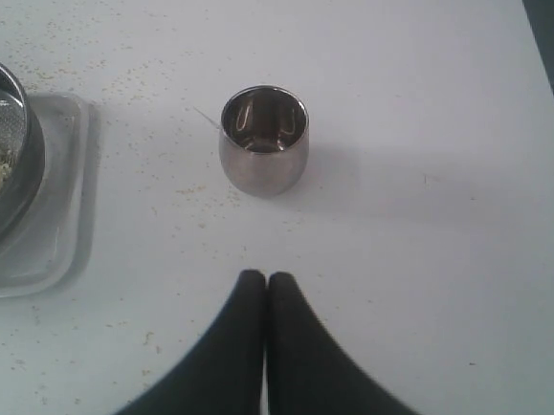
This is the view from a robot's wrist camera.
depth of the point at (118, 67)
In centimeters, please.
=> 48.6
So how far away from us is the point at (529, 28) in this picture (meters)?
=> 0.521
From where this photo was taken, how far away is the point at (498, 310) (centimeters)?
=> 37.0
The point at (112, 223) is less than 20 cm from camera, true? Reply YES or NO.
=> NO.
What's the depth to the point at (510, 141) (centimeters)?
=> 44.7
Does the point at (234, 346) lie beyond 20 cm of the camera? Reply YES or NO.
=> NO.
